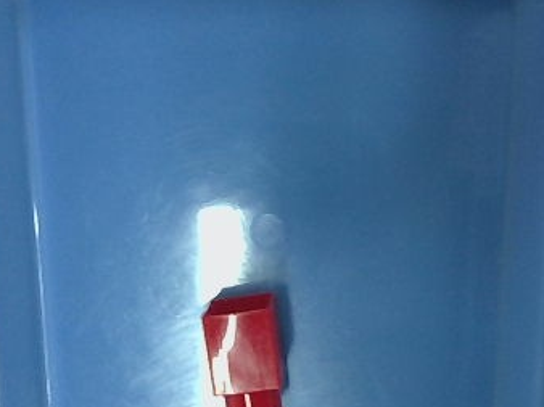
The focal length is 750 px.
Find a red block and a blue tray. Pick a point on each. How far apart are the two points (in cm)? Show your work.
Red block: at (245, 357), depth ≈ 32.0 cm
Blue tray: at (68, 132), depth ≈ 33.0 cm
Difference in the image plane ≈ 12.6 cm
Depth difference = 33.0 − 32.0 = 1.0 cm
Straight-line distance = √(difference in the image plane² + depth difference²) = √(12.6² + 1.0²) = 12.6 cm
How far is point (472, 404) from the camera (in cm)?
35.0
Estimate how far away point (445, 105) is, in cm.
32.4
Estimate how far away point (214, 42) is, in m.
0.321
